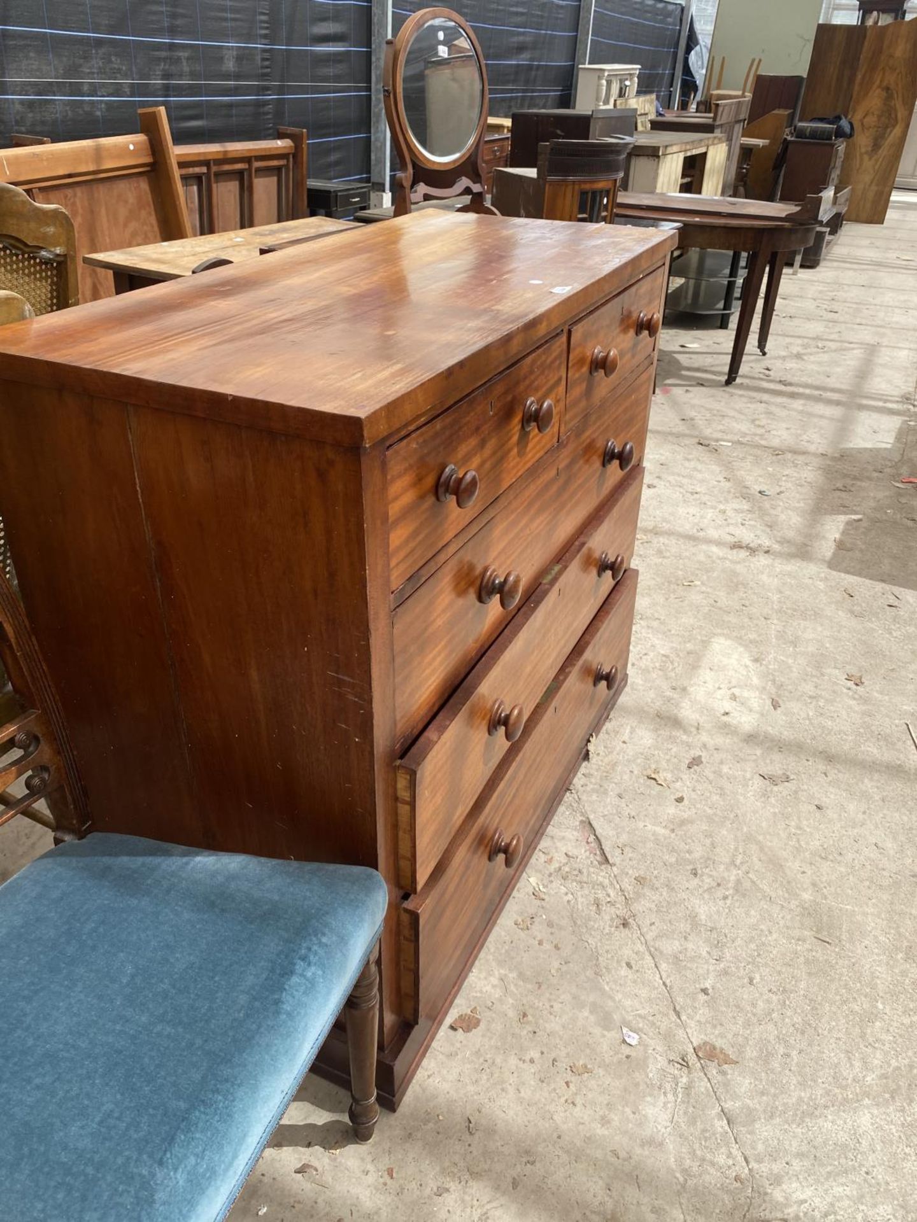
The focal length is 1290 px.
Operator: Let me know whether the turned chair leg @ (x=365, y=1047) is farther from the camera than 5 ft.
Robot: Yes.
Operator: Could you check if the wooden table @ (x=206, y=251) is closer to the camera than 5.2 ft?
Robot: No.
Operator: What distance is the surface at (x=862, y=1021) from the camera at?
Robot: 8.6 ft.
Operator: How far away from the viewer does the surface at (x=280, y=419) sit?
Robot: 6.1 ft.
